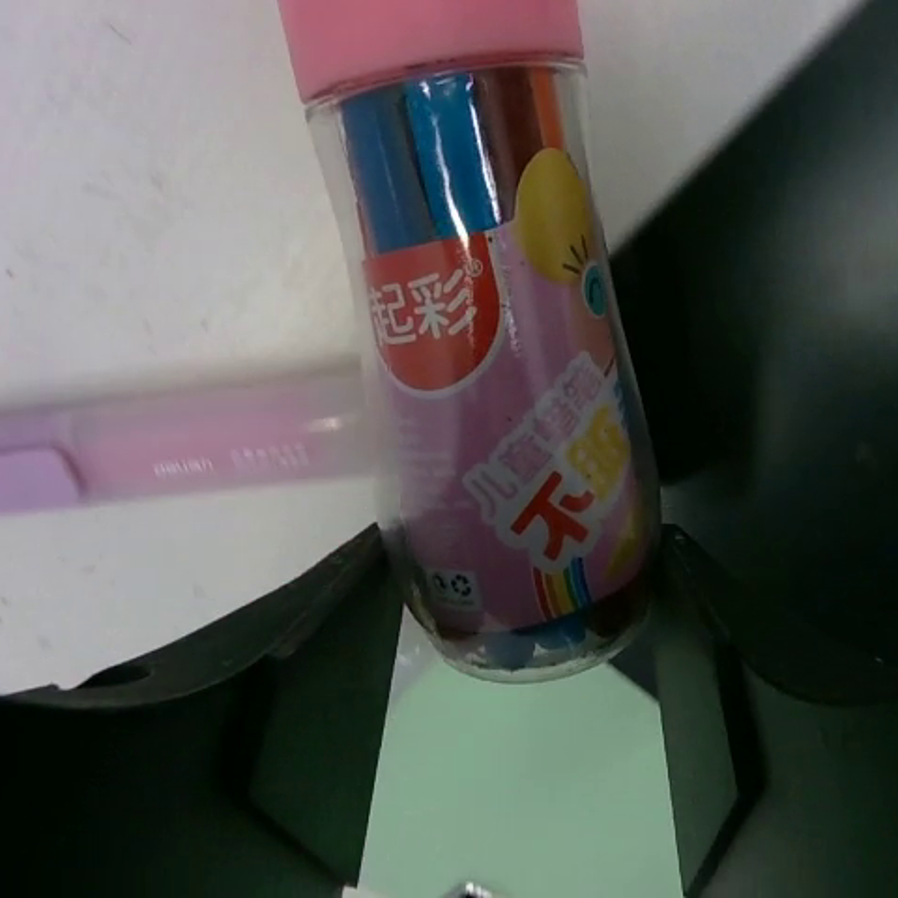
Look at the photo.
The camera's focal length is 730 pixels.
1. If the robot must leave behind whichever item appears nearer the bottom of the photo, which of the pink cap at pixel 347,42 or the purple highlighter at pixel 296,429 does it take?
the pink cap
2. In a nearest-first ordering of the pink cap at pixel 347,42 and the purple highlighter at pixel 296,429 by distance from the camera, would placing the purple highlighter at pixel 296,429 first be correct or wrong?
wrong
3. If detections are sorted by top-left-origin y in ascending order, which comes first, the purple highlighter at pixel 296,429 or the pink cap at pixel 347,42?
the pink cap
